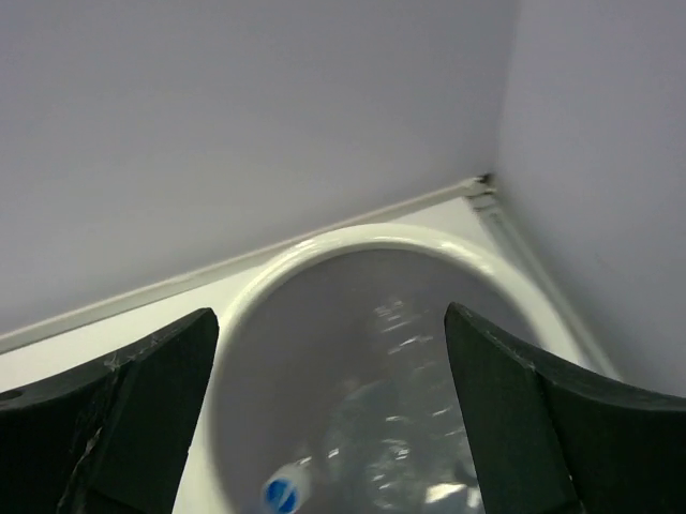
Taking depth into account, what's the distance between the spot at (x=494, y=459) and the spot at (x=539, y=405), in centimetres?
3.2 centimetres
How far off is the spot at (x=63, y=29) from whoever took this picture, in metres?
0.400 metres
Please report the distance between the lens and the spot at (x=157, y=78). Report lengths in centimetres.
45.7 centimetres
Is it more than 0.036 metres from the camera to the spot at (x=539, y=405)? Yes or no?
Yes
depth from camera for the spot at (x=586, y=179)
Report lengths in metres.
0.490 metres
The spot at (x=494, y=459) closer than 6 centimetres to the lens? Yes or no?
No
